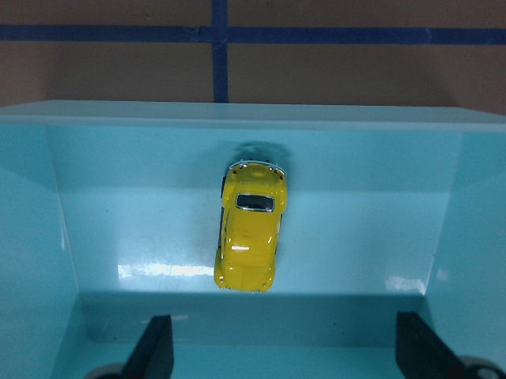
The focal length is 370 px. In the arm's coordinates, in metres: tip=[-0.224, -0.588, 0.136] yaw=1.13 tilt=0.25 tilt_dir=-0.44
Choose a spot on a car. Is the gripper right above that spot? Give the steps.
Car: pixel (254, 185)
Where the gripper would land: (272, 226)
Error right in the picture ~ -0.013 m
Error up in the picture ~ 0.027 m
Picture right, in the arm's axes = (cos(yaw), sin(yaw)) = (cos(1.13), sin(1.13)) = (0.427, 0.904)
Picture up, in the arm's axes = (-sin(yaw), cos(yaw)) = (-0.904, 0.427)
Move = error right * picture right + error up * picture up = -0.013 * (0.427, 0.904) + 0.027 * (-0.904, 0.427) = (-0.030, 0.000) m
New position = tip + move = (-0.224, -0.588) + (-0.030, 0.000) = (-0.254, -0.588) m
Length of the move = sqrt((-0.030)**2 + 0.000**2) = 0.030 m
Lined up (within 0.02 m)? 0.030 >= 0.02, so no
